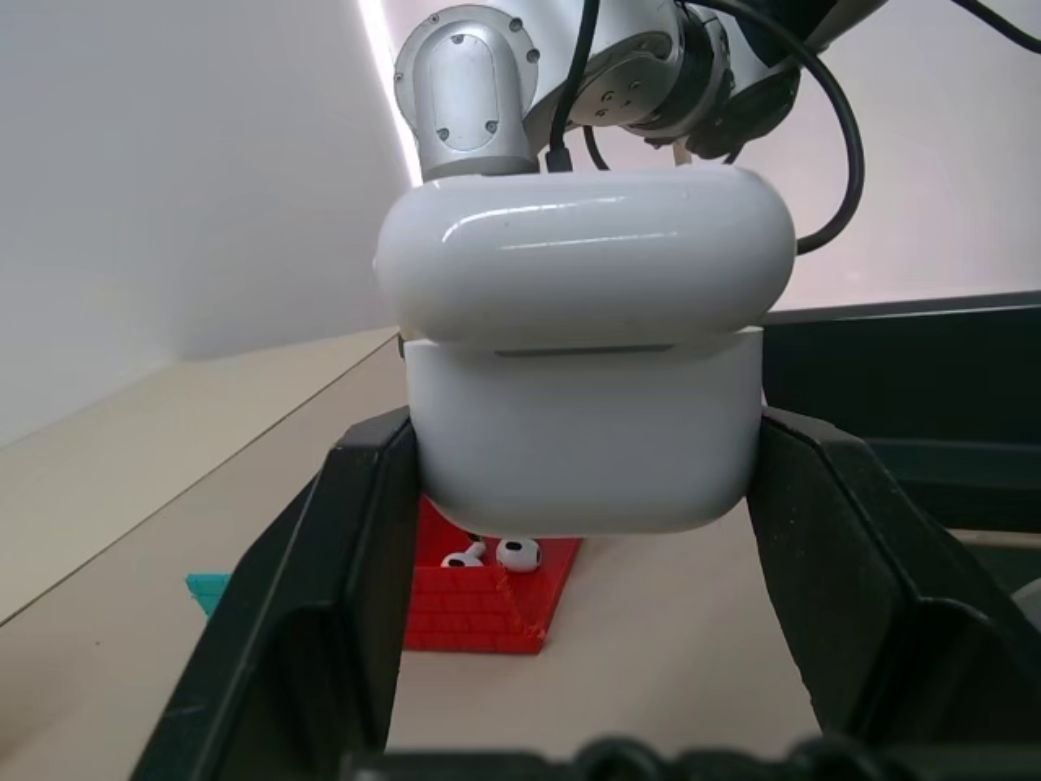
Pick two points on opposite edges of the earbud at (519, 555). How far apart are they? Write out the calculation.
Actual size ≈ 1.7 cm
Opposite edges: (496, 555), (540, 555)
Size in pixels = 540 − 496 = 44 px
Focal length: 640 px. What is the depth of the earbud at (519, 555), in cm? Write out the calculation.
Distance from the camera = focal length × actual size / size in pixels = 640 × 1.7 / 44 = 24.7 cm
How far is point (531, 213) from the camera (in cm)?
7.0
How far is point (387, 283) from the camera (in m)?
0.075
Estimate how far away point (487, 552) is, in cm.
25.9
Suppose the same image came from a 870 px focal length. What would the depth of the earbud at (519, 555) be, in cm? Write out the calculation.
Distance from the camera = focal length × actual size / size in pixels = 870 × 1.7 / 44 = 33.6 cm
